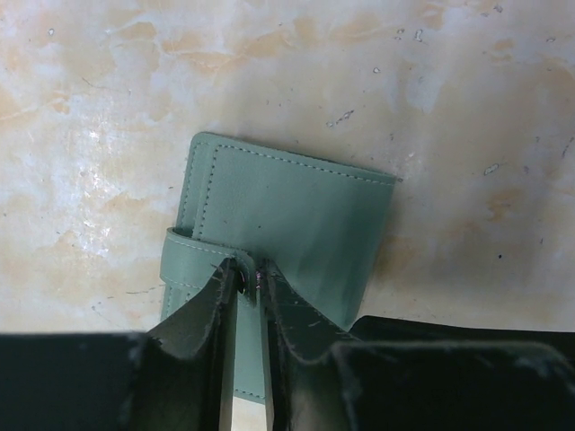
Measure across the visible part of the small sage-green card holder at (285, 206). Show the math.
Physical size ≈ 8.1 cm
Edges: (176, 223), (371, 267)
Size in the image = sqrt((371 - 176)^2 + (267 - 223)^2) = 200 px
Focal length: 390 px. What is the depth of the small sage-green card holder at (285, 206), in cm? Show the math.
Depth = focal length * physical size / size in the image = 390 * 8.1 / 200 = 15.8 cm
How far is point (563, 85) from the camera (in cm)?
14.3
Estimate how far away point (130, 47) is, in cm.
15.3
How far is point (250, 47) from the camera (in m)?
0.15
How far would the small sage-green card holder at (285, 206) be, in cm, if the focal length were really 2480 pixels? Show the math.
Depth = focal length * physical size / size in the image = 2480 * 8.1 / 200 = 100.4 cm
